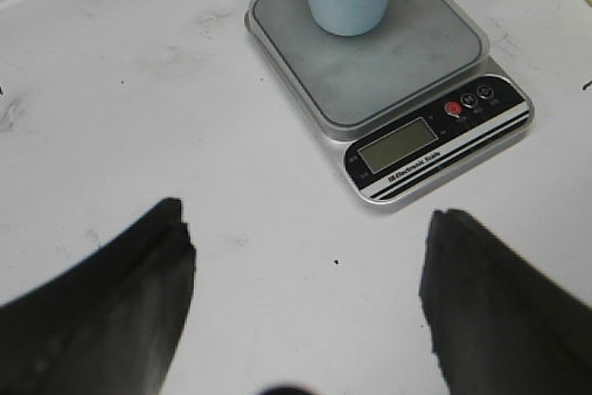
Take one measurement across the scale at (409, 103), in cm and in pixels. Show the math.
Physical size: about 14.5 cm
Edge pixels: (309, 118), (466, 15)
Size in the image = sqrt((466 - 309)^2 + (118 - 15)^2) = 188 px
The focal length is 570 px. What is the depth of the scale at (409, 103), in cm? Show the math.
Depth = focal length * physical size / size in the image = 570 * 14.5 / 188 = 44.0 cm
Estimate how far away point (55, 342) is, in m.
0.068
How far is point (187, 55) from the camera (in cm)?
46.9
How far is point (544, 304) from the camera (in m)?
0.081
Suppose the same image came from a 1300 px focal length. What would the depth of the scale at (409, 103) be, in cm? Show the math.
Depth = focal length * physical size / size in the image = 1300 * 14.5 / 188 = 100.3 cm
